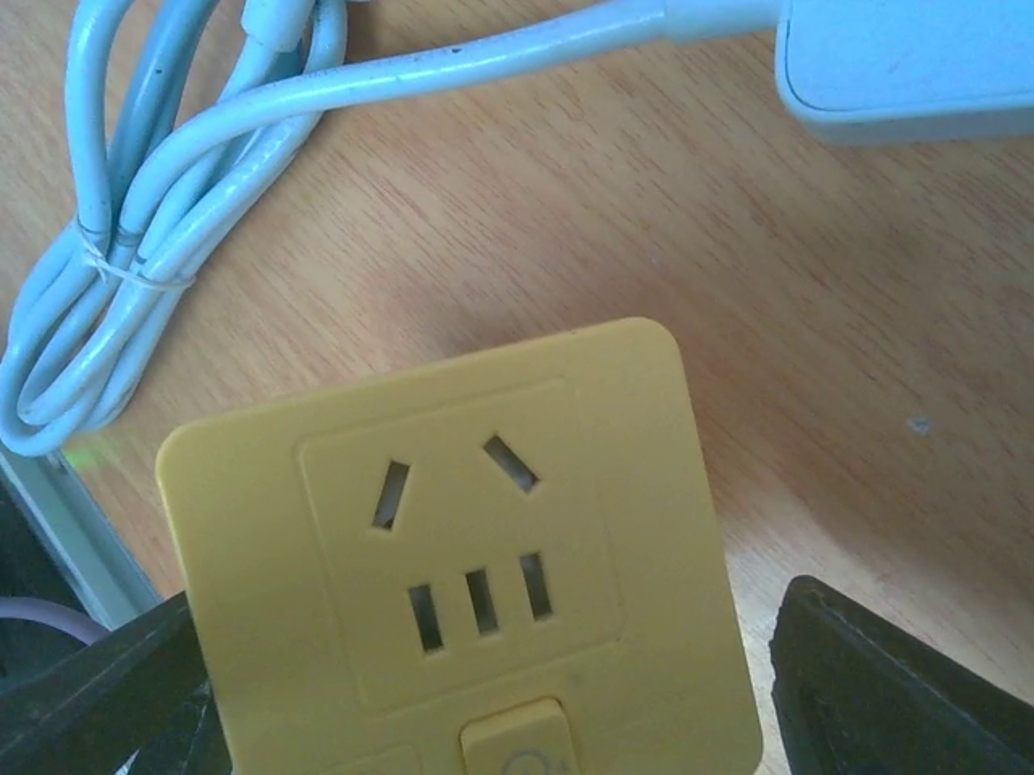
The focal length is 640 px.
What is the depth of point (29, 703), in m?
0.057
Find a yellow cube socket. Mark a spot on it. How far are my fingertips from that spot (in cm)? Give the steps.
Where the fingertips would meet: pixel (516, 607), depth ≈ 9.5 cm
Yellow cube socket: pixel (454, 564), depth ≈ 6.8 cm
Ahead = object depth - fingertip depth = 6.8 - 9.5 = -2.7 cm
Right of the fingertips ≈ -0.7 cm
Down from the fingertips ≈ -1.4 cm
Total distance = √(ahead² + right² + down²) = √((-2.7)² + (-0.7)² + (-1.4)²) = 3.1 cm
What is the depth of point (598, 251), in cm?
12.3
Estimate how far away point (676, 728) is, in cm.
7.0
